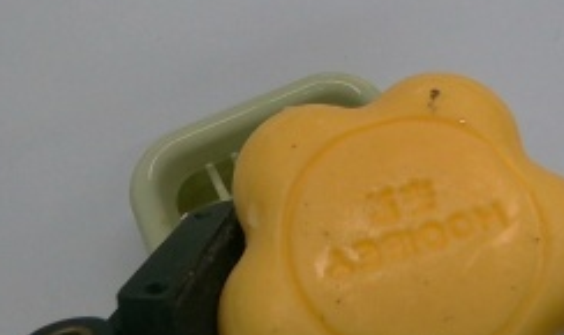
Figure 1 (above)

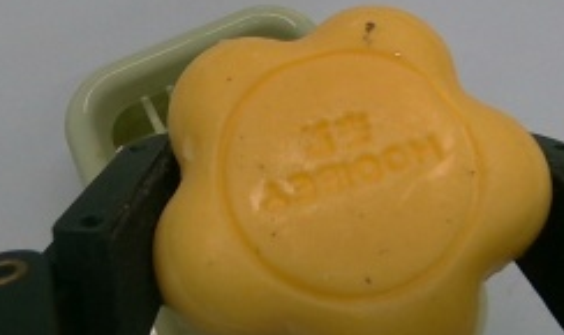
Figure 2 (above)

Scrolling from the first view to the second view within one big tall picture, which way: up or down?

down

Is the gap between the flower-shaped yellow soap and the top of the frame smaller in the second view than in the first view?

yes

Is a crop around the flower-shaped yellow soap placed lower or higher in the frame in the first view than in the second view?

lower

